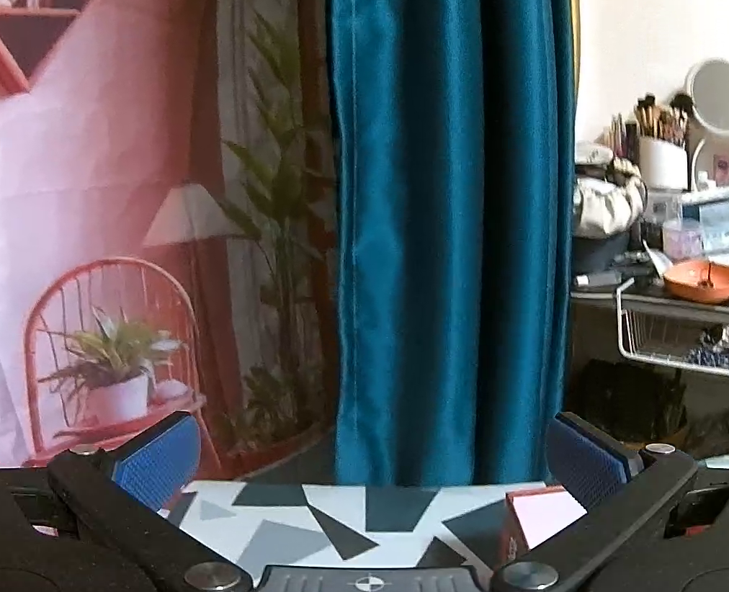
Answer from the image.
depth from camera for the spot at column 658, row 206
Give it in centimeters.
107.5 cm.
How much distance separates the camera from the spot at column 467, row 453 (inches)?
It's roughly 31.2 in from the lens.
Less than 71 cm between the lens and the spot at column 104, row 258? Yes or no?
No
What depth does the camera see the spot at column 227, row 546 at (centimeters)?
The spot at column 227, row 546 sits about 64.5 cm away.
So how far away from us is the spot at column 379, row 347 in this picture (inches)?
28.8 in or so.
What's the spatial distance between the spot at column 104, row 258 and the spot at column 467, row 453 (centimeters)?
It's about 77.7 cm.
